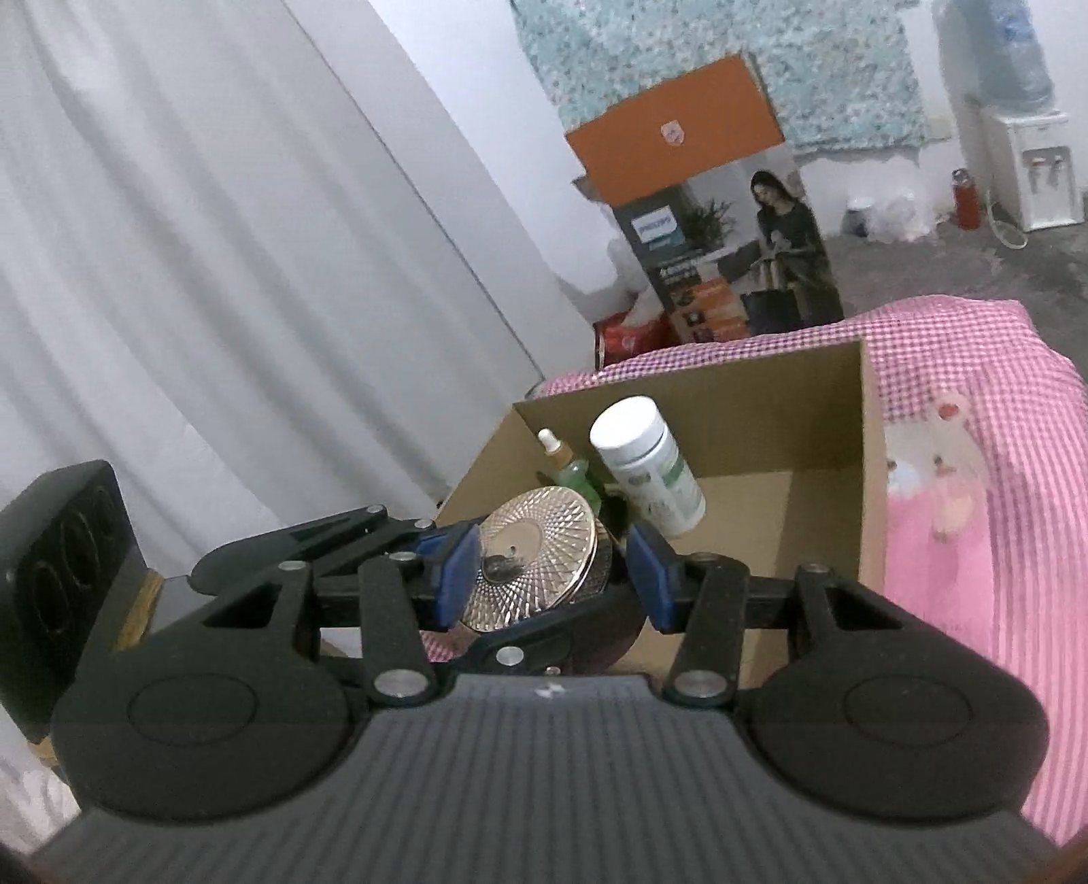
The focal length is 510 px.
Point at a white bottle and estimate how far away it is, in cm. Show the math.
Location: (647, 470)
Opposite edges: (618, 486), (680, 451)
Span in pixels = √((680 − 618)² + (486 − 451)²) = 71 px
True span ≈ 5.2 cm
Depth = focal length × true span ÷ span in pixels = 510 × 5.2 ÷ 71 = 37.4 cm
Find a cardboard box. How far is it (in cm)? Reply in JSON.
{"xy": [803, 402], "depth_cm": 32.5}
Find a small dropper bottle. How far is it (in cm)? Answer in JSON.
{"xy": [565, 463], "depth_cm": 43.4}
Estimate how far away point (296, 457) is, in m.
1.175
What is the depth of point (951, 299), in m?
0.387
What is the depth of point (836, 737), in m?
0.043
